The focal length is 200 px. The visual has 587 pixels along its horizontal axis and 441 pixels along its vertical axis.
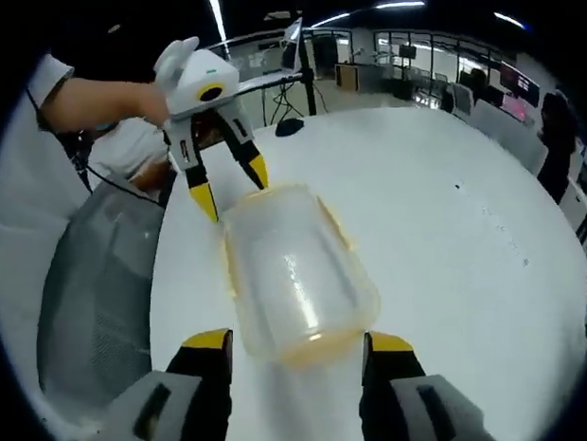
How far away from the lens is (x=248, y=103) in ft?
8.362

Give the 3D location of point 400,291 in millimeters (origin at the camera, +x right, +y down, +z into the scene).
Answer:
(126, 81, 198)

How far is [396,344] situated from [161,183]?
91.8 cm

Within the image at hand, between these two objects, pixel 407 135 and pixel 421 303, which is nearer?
pixel 421 303

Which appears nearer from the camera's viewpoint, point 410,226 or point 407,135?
point 410,226

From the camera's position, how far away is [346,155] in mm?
411

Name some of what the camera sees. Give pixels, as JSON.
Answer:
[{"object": "container", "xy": [293, 273]}, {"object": "grey chair", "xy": [95, 296]}]

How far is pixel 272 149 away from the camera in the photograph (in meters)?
0.478

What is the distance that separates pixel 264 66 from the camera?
4.071 m

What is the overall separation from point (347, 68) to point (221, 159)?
4519mm

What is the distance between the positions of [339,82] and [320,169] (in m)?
4.787

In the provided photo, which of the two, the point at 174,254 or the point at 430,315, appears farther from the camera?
the point at 174,254

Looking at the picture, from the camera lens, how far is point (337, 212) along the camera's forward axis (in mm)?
297

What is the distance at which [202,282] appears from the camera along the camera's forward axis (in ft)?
0.817

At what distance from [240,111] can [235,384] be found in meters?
0.316

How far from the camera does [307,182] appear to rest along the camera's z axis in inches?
14.14

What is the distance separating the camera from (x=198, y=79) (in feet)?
0.449

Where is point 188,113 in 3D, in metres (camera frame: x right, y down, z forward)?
(-0.116, -0.122, 0.177)
